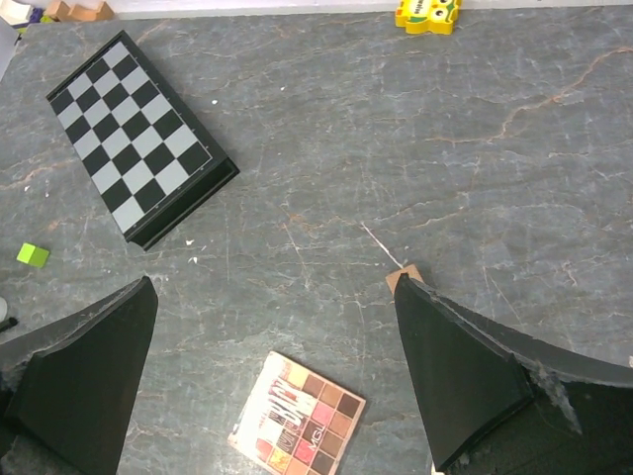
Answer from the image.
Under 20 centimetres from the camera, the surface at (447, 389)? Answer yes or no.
yes
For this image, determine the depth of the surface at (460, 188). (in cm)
45.9 centimetres
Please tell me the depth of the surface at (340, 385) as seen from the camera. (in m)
0.421 metres
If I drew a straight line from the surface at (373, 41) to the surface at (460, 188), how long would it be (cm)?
23.0 centimetres
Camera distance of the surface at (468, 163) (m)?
0.466 metres
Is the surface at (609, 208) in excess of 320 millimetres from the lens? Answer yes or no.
yes
